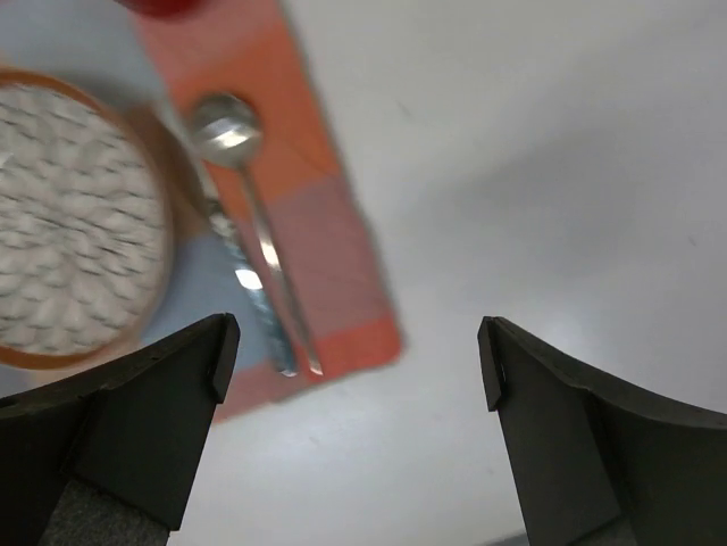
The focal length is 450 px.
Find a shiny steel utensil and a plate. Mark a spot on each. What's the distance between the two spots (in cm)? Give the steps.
Shiny steel utensil: pixel (225, 130), depth ~ 30.0 cm
Plate: pixel (84, 207), depth ~ 32.6 cm
Gap in the image plane ~ 12.3 cm
Depth gap = 32.6 - 30.0 = 2.6 cm
Straight-line distance = sqrt(gap in the image plane**2 + depth gap**2) = sqrt(12.3**2 + 2.6**2) = 12.6 cm
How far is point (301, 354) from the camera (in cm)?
32.9
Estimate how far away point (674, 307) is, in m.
0.318
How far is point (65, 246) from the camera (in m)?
0.332
